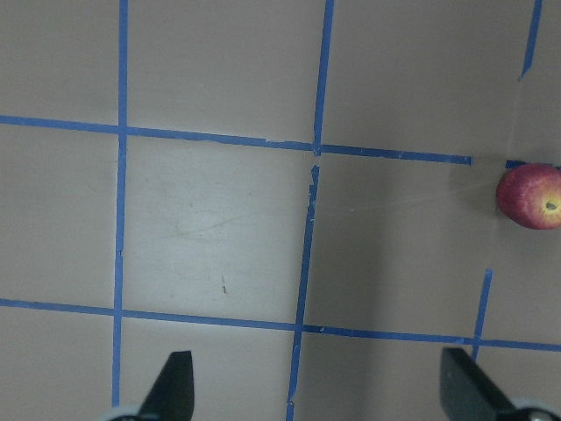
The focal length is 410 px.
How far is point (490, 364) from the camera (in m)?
0.55
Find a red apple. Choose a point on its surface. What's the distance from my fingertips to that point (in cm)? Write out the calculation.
Where the fingertips would meet: pixel (314, 357), depth ≈ 16.0 cm
Red apple: pixel (529, 190), depth ≈ 45.6 cm
Ahead = object depth - fingertip depth = 45.6 - 16.0 = 29.6 cm
Right of the fingertips ≈ 26.4 cm
Down from the fingertips ≈ -8.1 cm
Straight-line distance = sqrt(ahead^2 + right^2 + down^2) = sqrt(29.6^2 + 26.4^2 + (-8.1)^2) = 40.5 cm
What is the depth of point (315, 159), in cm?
50.5
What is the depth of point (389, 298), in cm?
53.7
